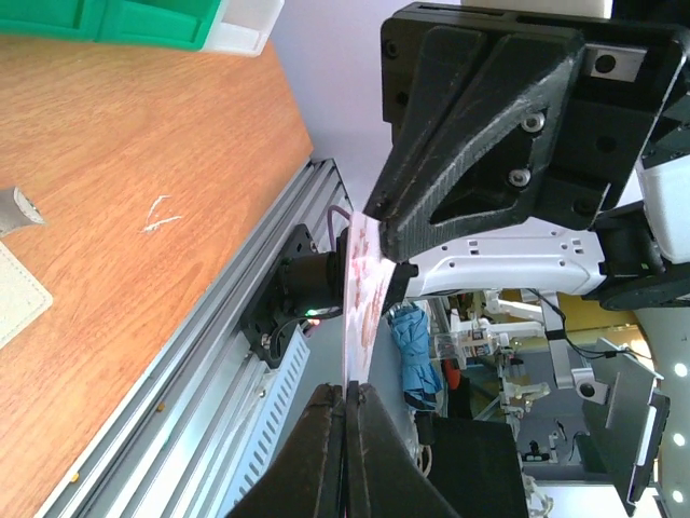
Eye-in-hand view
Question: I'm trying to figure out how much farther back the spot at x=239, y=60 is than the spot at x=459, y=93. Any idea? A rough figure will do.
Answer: 37 cm

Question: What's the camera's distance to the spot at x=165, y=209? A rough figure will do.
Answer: 34 cm

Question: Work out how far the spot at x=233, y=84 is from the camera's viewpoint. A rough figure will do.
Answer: 48 cm

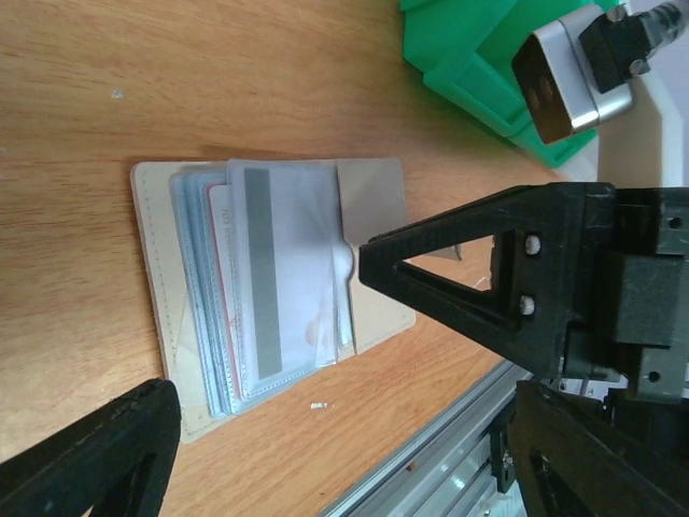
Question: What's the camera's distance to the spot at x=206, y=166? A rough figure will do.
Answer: 16 cm

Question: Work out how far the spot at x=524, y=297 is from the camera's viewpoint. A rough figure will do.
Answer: 14 cm

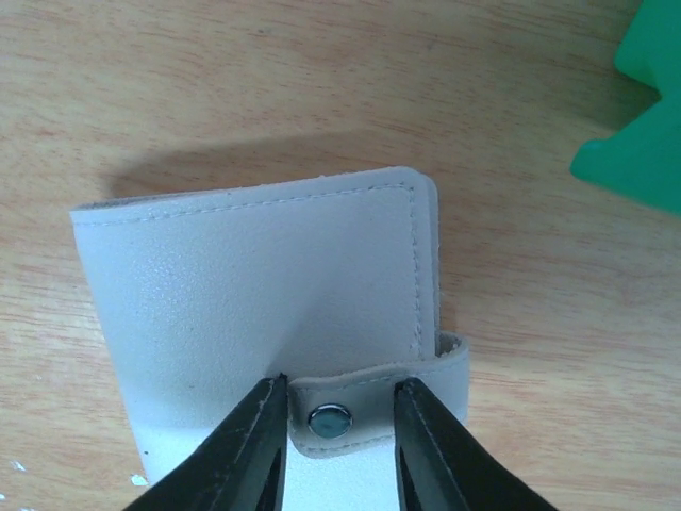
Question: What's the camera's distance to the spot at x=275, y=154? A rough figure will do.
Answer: 9 cm

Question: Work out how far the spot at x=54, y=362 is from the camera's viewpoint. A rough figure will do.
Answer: 11 cm

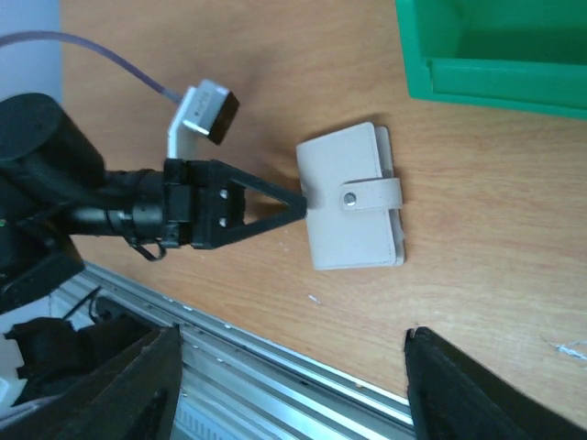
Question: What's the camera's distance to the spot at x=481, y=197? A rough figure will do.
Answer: 23 cm

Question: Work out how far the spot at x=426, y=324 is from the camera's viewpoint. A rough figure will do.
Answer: 26 cm

